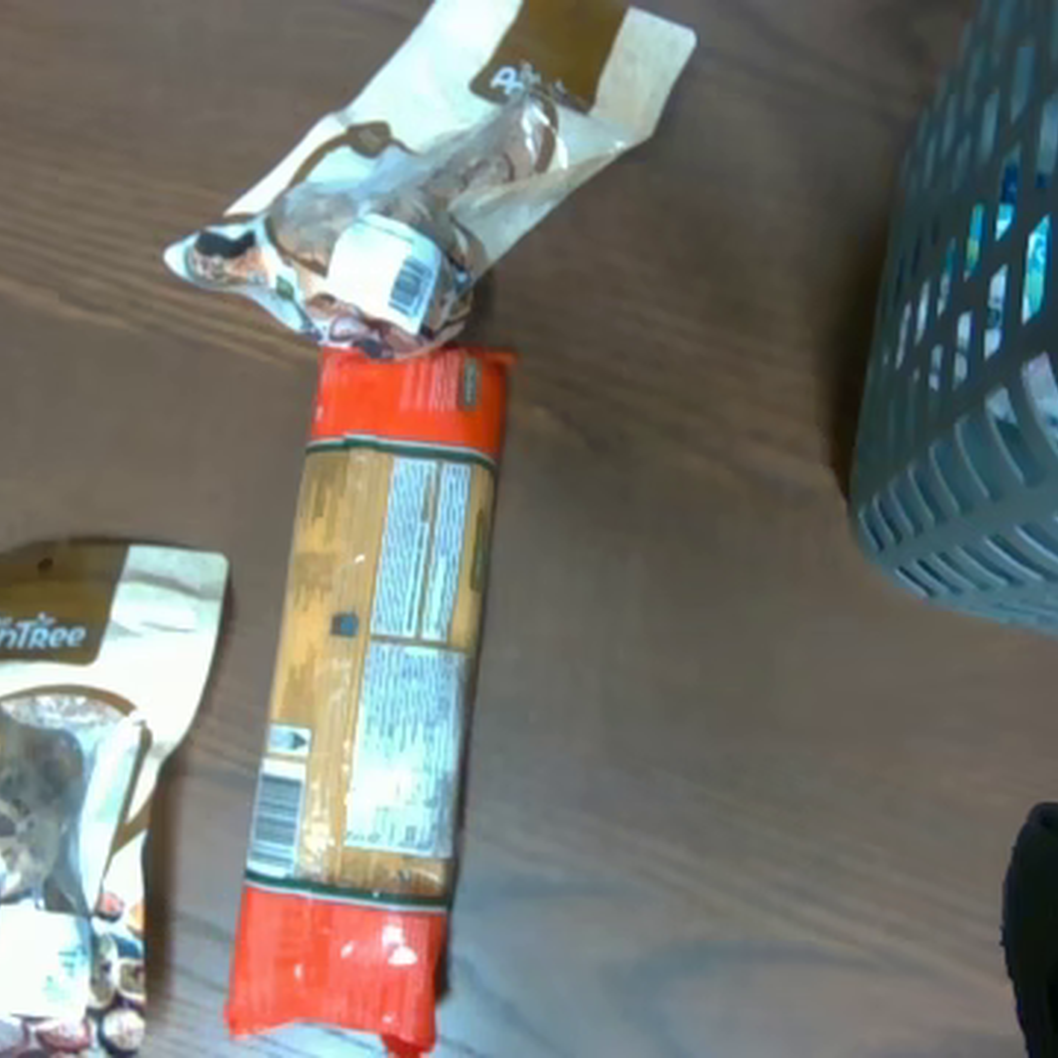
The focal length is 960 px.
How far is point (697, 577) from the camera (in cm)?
42.0
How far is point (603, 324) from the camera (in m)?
0.45
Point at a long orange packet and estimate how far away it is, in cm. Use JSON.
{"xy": [386, 589], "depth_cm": 39.0}
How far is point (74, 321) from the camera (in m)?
0.47
